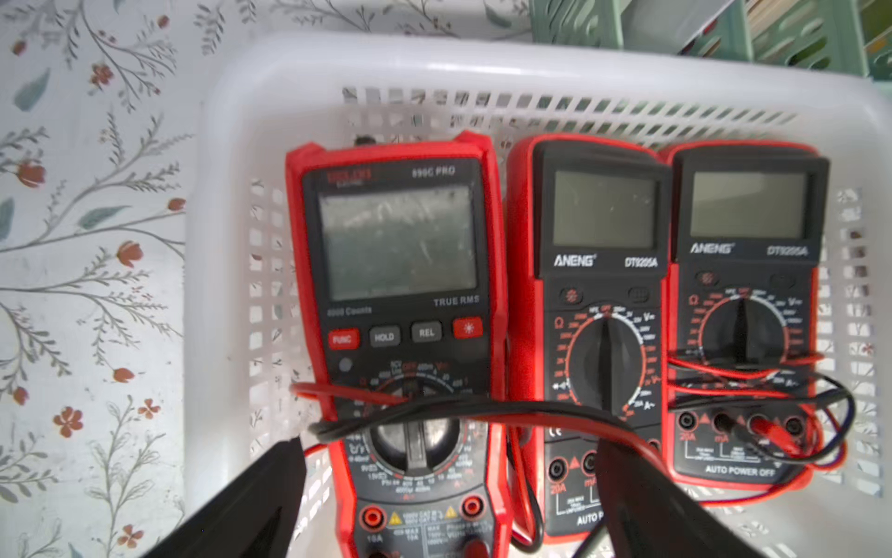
- Which way, up or down in the image, would the red-and-black multimeter near (395, 210) have to slide to end up at the white perforated plastic basket near (320, 88)?
- up
- To get to the red meter near (750, 189), must the white perforated plastic basket near (320, 88) move right or left in the picture?
- right
- Would a person carrying the red meter near (750, 189) over to the red-and-black multimeter near (395, 210) have to move it toward the right or the left side of the photo?
- left
- Based on this camera view, which vertical direction (down or up) decreases the gripper's distance from the red meter near (750, 189)?
- up
- depth check: moving the red-and-black multimeter near (395, 210) to the red meter near (750, 189), does it go closer to the camera or farther from it?
- farther
- Would advancing the gripper 7 inches along its pointing direction carry the fingertips beyond the point level with the white perforated plastic basket near (320, 88)?
- yep
